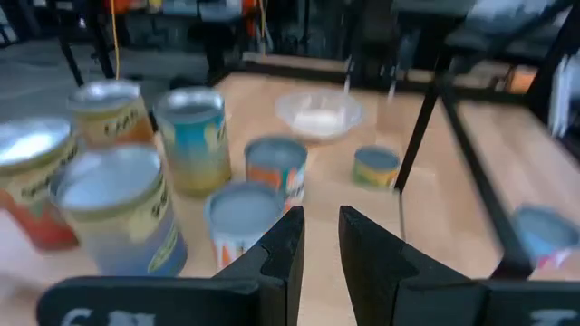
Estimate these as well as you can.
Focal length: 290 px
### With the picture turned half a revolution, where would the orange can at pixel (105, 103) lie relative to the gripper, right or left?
Right

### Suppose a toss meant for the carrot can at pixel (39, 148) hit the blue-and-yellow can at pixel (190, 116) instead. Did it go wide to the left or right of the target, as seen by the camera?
Right

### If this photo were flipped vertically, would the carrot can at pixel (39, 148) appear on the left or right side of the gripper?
Left

